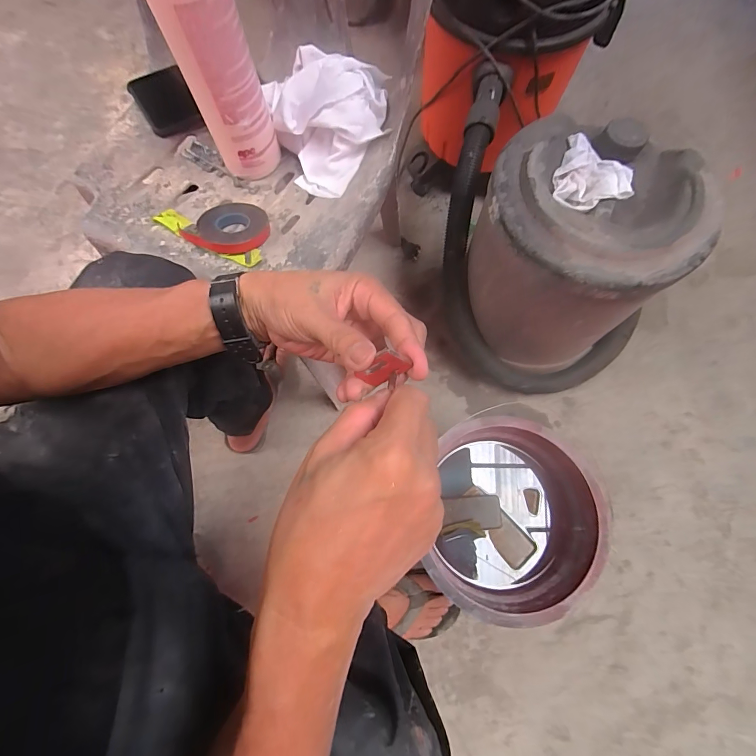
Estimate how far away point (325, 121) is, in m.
0.459
